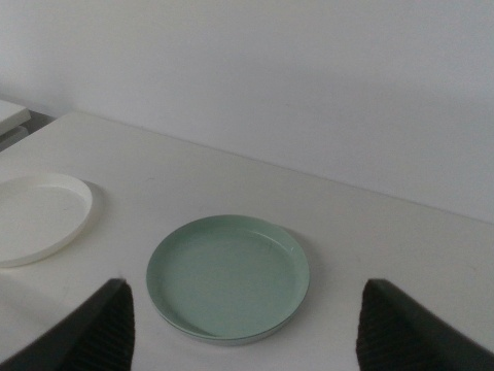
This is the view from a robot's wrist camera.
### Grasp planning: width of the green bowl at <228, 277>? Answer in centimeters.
18.2 cm

